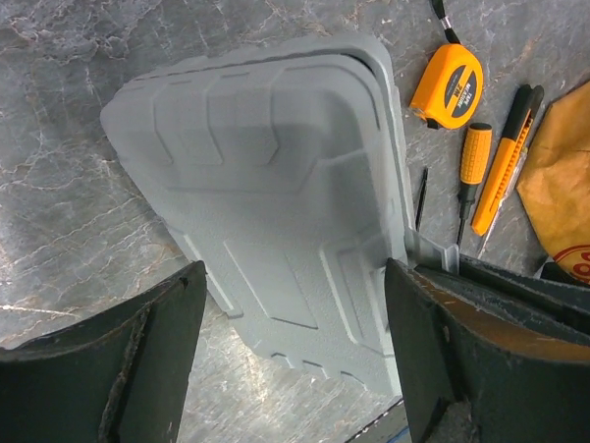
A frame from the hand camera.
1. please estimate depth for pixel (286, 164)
The depth of pixel (286, 164) is 13 cm.
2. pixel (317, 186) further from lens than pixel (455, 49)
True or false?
false
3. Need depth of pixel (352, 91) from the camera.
Seen from the camera, pixel (352, 91) lies at a depth of 11 cm.
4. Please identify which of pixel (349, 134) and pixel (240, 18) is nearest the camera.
In this photo, of pixel (349, 134) and pixel (240, 18), the one closer to the camera is pixel (349, 134).
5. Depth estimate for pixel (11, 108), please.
Pixel (11, 108) has a depth from the camera of 17 cm.
